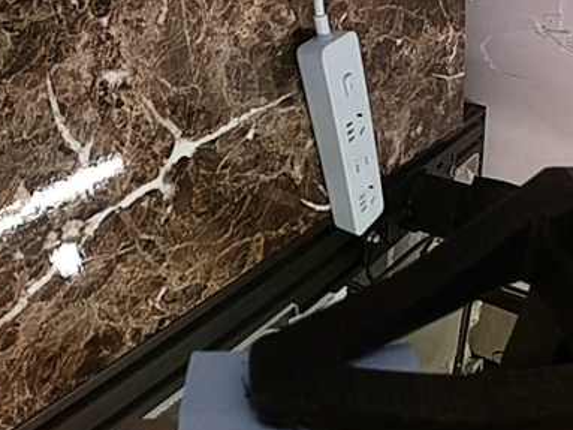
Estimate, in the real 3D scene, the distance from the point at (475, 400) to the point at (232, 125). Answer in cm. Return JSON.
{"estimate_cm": 28.6}
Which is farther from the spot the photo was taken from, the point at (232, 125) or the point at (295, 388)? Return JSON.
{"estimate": "point at (232, 125)"}
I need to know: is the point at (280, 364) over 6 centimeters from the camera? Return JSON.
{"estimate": true}
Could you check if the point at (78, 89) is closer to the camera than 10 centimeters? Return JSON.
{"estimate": false}
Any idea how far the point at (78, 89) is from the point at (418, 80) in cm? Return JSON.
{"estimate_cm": 36.4}
